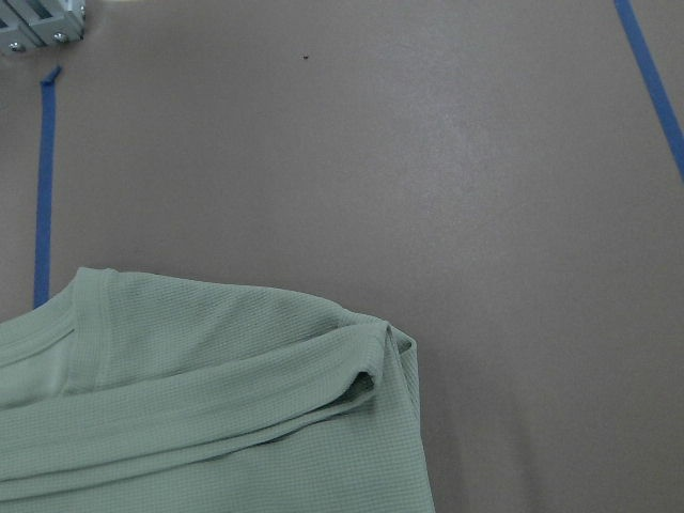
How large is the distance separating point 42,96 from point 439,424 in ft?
1.14

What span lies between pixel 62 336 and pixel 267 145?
171 mm

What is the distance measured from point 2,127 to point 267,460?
0.29 m

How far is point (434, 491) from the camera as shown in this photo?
0.831ft

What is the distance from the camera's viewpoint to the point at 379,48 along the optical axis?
33.9 cm

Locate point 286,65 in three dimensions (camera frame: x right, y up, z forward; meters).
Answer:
(-0.039, 0.131, 0.342)

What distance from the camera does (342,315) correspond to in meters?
0.28

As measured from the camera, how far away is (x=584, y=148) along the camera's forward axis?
11.91 inches

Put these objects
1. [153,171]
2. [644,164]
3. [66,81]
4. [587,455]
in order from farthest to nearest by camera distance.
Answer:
1. [66,81]
2. [153,171]
3. [644,164]
4. [587,455]

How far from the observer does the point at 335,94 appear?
1.086 ft

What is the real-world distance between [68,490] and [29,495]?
0.02 meters

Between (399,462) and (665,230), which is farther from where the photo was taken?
(665,230)

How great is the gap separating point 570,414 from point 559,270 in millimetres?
78

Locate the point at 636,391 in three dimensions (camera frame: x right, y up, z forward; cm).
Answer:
(15.4, -7.2, 25.9)

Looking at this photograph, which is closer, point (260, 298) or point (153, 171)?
point (260, 298)

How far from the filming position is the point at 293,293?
0.29 meters

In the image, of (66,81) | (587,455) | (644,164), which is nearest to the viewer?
(587,455)

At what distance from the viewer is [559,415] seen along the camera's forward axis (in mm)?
259

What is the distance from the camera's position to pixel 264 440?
0.27 metres

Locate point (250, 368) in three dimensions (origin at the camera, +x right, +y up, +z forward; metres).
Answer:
(-0.052, -0.064, 0.279)

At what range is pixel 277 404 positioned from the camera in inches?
10.68

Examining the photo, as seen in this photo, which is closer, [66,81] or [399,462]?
[399,462]

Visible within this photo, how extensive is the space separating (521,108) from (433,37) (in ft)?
0.26
